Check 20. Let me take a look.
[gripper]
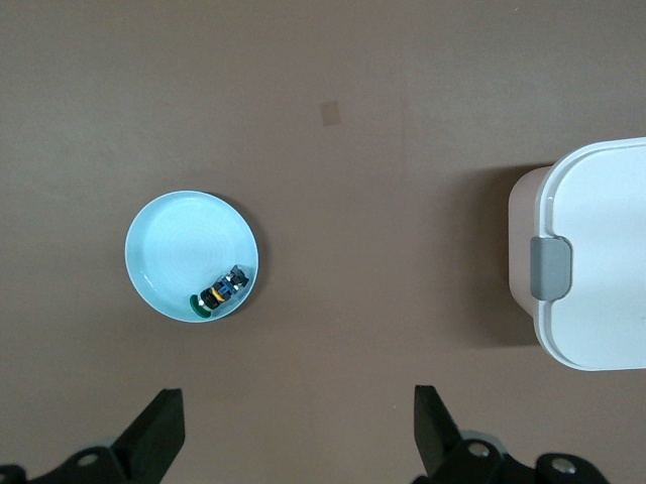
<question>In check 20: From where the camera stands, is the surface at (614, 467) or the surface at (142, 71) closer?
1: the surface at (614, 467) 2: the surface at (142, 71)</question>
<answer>2</answer>
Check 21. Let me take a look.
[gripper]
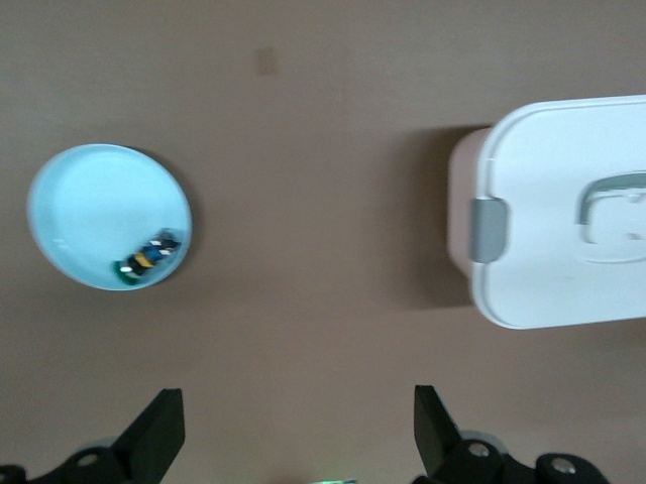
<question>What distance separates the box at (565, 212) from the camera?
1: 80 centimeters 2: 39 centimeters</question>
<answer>2</answer>
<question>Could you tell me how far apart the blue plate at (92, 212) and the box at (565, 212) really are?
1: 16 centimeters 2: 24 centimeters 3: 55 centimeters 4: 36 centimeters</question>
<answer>3</answer>
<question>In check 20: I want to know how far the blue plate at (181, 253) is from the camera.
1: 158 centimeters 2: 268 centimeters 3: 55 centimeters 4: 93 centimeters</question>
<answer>3</answer>
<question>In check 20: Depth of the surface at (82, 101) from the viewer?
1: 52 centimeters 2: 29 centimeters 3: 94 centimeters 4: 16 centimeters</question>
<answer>1</answer>
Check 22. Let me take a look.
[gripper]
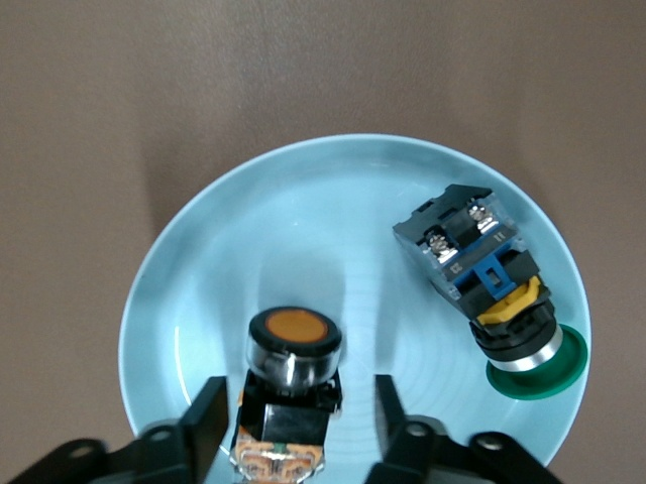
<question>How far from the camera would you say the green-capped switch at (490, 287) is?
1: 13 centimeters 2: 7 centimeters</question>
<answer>1</answer>
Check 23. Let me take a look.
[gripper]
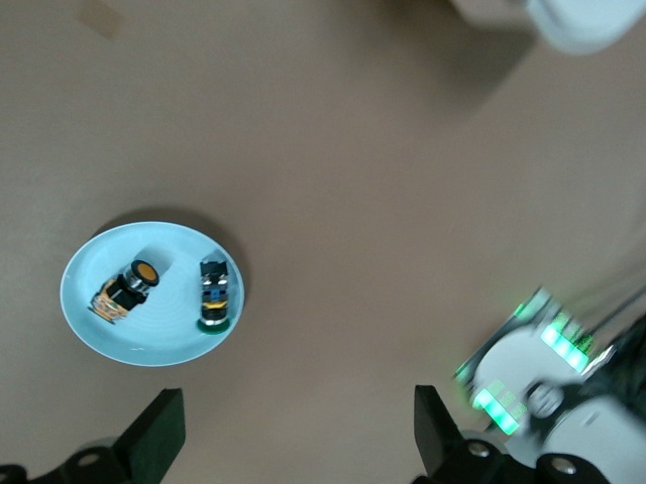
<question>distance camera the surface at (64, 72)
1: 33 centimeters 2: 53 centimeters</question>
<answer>1</answer>
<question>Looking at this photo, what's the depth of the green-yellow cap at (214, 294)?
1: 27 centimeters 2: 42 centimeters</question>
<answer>2</answer>
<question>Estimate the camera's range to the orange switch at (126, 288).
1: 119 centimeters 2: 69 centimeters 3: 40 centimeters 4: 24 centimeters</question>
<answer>3</answer>
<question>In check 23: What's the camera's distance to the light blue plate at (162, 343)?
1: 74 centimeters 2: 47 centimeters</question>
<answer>2</answer>
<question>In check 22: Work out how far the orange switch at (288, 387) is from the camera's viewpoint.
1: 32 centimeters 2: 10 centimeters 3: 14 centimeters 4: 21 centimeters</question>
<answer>3</answer>
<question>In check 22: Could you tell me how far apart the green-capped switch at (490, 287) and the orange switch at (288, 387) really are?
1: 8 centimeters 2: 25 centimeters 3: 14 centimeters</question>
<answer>1</answer>
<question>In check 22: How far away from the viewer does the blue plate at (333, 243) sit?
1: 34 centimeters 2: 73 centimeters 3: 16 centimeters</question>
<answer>3</answer>
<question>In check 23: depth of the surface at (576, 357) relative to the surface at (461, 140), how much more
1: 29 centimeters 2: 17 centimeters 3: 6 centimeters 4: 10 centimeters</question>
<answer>2</answer>
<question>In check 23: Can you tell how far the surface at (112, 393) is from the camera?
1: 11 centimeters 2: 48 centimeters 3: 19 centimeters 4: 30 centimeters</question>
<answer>2</answer>
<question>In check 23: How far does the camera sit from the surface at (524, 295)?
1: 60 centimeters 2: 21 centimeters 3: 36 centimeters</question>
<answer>1</answer>
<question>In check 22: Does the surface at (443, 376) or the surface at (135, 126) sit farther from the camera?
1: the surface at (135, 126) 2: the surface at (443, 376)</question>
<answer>2</answer>
